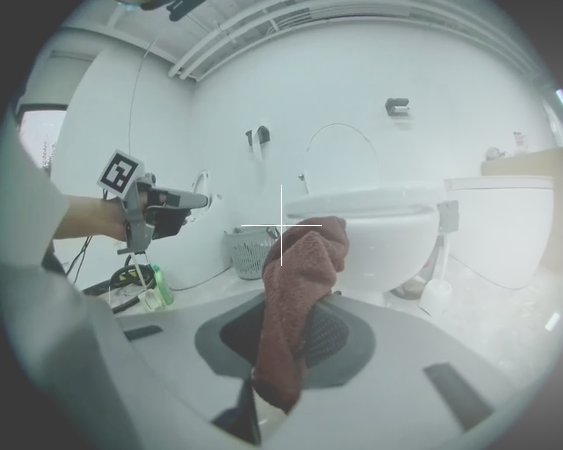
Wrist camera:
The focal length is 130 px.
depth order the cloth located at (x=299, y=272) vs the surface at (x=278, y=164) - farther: The surface at (x=278, y=164).
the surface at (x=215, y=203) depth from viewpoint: 89.9 cm.
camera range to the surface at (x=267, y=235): 78.4 cm.
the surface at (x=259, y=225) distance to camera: 103.8 cm.
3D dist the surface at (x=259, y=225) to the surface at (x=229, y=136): 98.4 cm.
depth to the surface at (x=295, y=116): 90.8 cm.
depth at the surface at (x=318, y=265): 8.6 cm.
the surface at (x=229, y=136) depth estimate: 114.3 cm.
